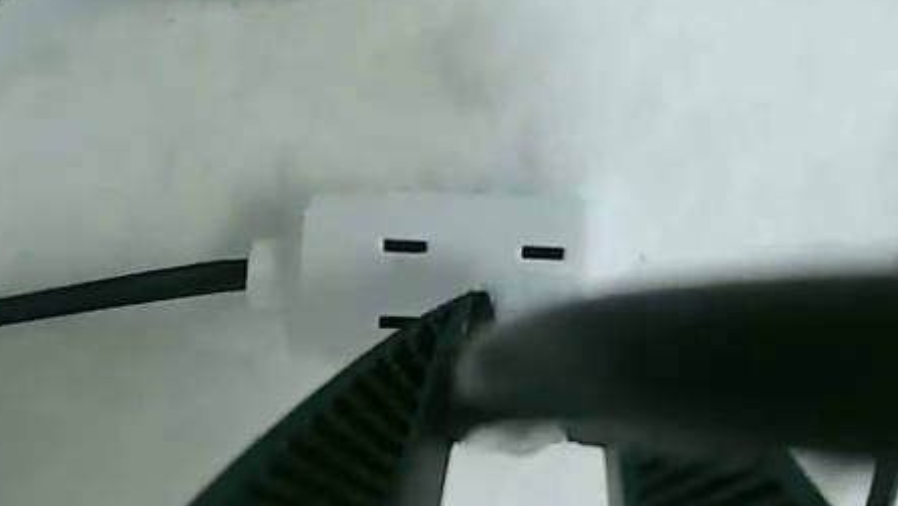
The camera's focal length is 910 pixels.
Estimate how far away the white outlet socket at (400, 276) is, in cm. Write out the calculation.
Actual size ≈ 5.7 cm
Edge pixels: (248, 276), (580, 276)
Size in pixels = 580 - 248 = 332 px
Distance = focal length · actual size / size in pixels = 910 · 5.7 / 332 = 15.6 cm
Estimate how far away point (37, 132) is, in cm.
16.0
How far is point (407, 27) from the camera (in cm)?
16.2
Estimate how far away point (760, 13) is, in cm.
16.9
